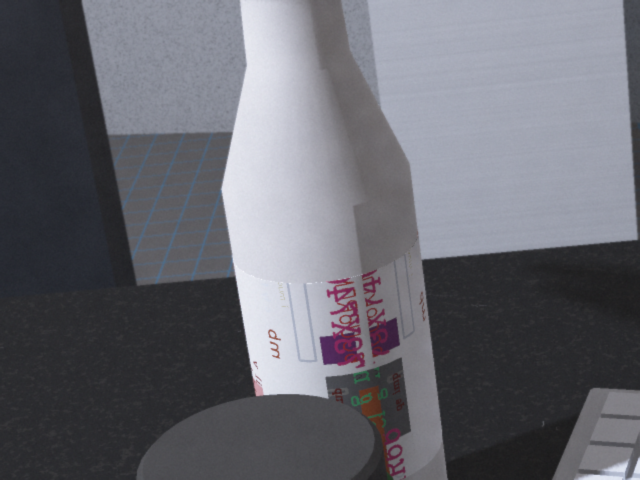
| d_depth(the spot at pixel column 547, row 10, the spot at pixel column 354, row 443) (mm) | 1240 |
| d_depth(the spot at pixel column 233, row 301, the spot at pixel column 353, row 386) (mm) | 255 |
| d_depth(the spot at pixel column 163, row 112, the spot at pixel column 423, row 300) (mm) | 2640 |
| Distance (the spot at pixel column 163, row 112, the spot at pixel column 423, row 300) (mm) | 2673 |
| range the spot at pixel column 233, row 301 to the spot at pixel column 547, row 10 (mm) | 986 |
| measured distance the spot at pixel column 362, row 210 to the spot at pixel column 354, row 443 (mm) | 83 |
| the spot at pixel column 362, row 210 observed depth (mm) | 503 |
